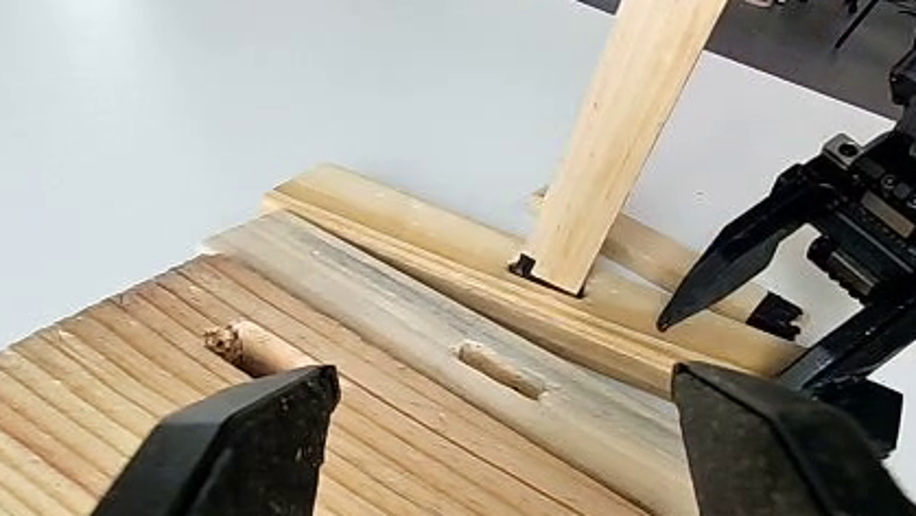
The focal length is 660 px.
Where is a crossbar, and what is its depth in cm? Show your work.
Position in the image: (632, 101)
Opposite edges: (592, 82), (669, 117)
Size in the image = sqrt((669 - 592)^2 + (117 - 82)^2) = 85 px
Actual size: about 2.7 cm
Distance = focal length * actual size / size in the image = 660 * 2.7 / 85 = 21.0 cm
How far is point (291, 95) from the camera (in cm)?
37.5
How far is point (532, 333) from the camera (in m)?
0.239
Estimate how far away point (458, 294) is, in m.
0.243
